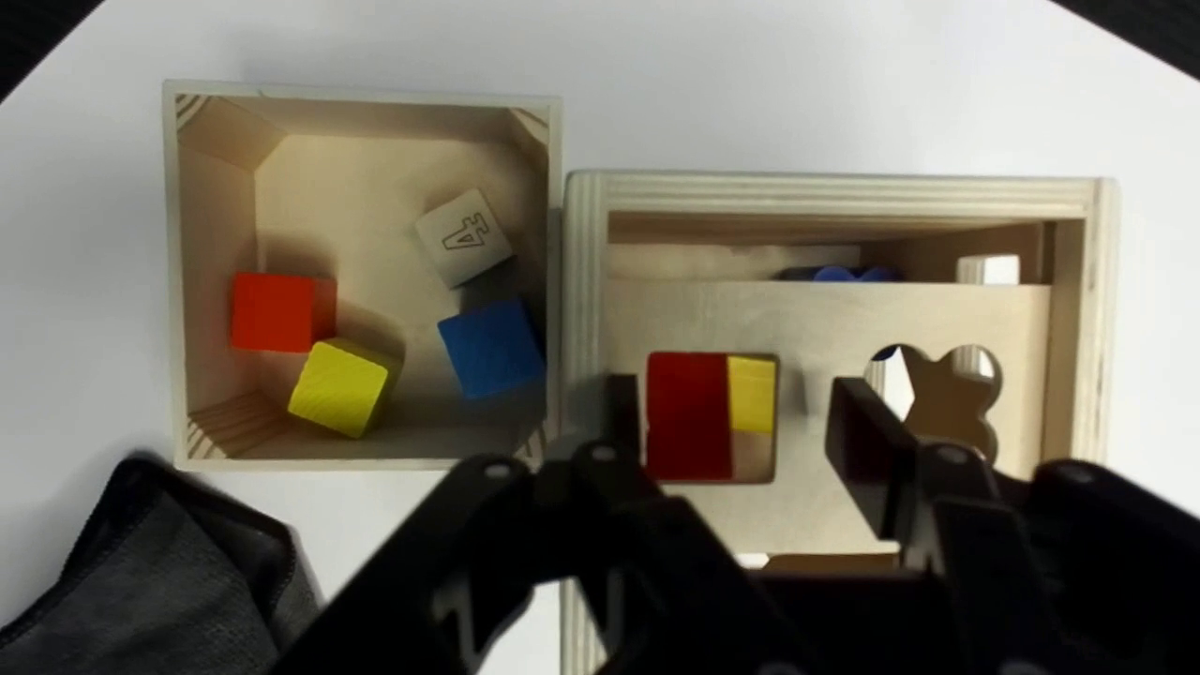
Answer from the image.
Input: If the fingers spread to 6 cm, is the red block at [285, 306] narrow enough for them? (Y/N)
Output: Y
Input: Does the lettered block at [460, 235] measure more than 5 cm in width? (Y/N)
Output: N
